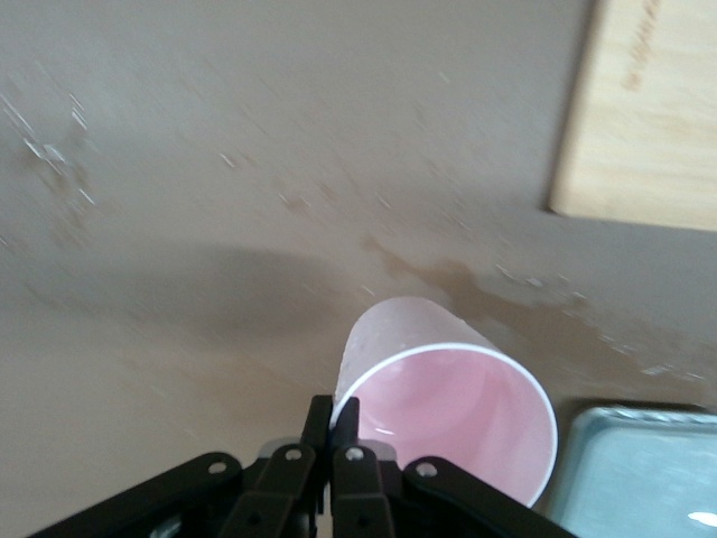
Next, the distance between point (270, 421) and the empty cup at (449, 415).
A) 15.2 in
B) 3.7 in
C) 7.5 in
-> C
Estimate the extra distance from the camera to point (270, 421) compared with the empty cup at (449, 415).
A) 0.8 in
B) 1.5 in
C) 3.0 in
D) 5.7 in
-> D
What is the direct line distance between point (215, 401) and point (552, 312)?
A) 10.6 in
B) 21.7 in
C) 44.2 in
-> A
is point (646, 87) behind point (552, 312) depth-wise
A) No
B) Yes
-> A
